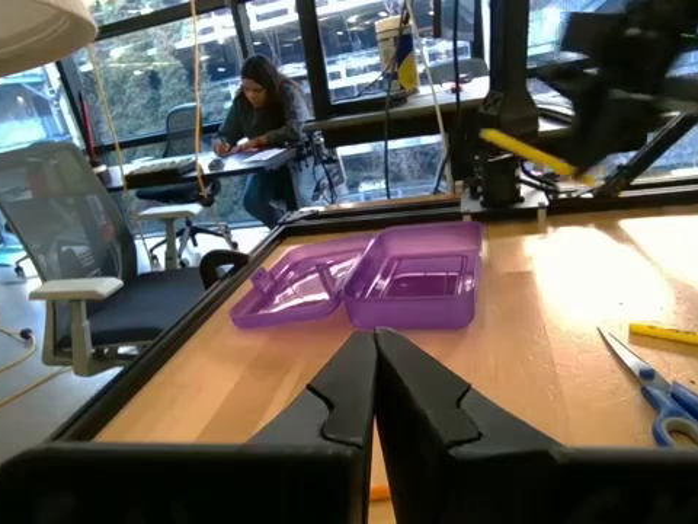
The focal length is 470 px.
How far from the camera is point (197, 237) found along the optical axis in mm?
3663

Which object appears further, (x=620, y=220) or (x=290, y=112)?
(x=290, y=112)

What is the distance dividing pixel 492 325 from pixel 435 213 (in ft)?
1.093

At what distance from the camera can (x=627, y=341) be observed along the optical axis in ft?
1.334

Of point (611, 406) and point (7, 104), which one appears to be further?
point (7, 104)

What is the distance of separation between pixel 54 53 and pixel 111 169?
265.0 centimetres

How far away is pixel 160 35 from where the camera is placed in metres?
3.368

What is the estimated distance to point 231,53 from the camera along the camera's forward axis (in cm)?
332.7

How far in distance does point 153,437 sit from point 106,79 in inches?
154.44

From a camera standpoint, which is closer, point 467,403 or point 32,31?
point 467,403

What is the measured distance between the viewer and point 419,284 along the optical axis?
574 millimetres

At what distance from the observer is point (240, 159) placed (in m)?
2.362

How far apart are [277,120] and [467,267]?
2.489 metres

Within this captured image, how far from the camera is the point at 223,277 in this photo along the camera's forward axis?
0.660 m

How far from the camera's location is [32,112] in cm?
392.9

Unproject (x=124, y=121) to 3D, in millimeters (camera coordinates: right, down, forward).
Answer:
(-1772, -1105, 3633)

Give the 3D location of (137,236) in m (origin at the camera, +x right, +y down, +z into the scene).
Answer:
(-1.034, -0.124, 2.253)

